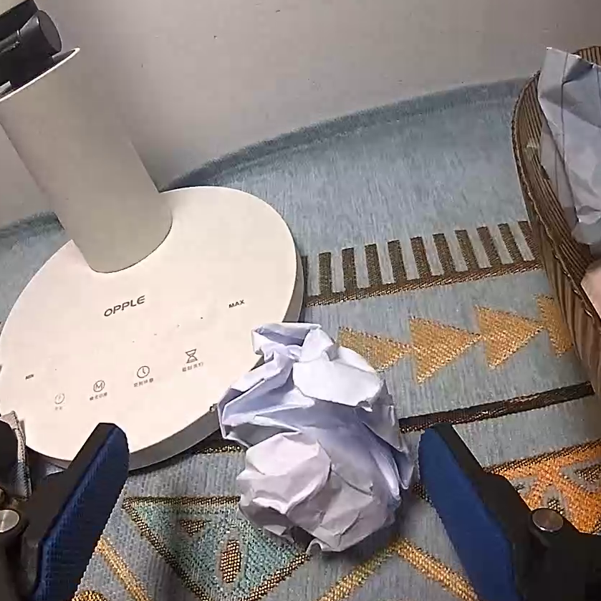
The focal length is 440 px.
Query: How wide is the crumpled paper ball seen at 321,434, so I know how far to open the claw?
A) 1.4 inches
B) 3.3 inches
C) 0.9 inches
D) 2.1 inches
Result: A)
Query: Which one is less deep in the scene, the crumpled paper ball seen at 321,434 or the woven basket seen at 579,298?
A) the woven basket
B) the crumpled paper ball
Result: A)
